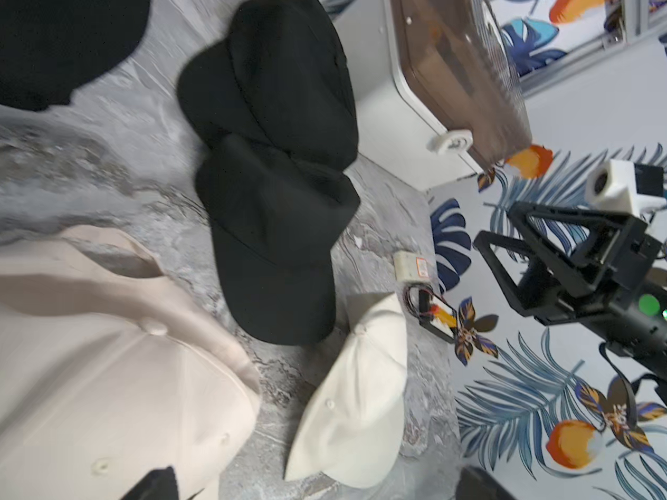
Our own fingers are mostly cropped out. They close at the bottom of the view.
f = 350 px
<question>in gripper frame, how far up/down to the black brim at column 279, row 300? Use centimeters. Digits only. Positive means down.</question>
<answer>9.3</answer>
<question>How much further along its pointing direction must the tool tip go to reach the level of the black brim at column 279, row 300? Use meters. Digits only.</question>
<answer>0.272</answer>
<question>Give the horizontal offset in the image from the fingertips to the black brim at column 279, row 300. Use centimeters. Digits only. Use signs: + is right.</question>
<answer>-4.2</answer>
